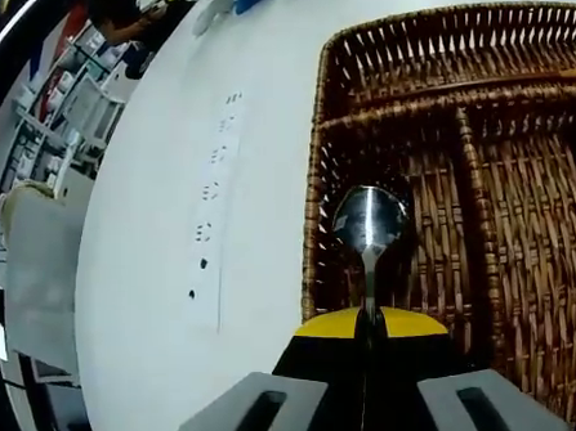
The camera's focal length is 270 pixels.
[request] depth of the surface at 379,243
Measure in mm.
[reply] Approx. 122 mm
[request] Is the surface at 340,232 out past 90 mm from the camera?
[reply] Yes
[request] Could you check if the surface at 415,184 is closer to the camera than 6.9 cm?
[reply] No
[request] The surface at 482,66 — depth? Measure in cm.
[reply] Approx. 14.7 cm
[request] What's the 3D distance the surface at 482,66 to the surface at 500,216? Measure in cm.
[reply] Approx. 12.6 cm
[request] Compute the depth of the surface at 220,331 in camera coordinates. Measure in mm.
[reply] Approx. 211 mm
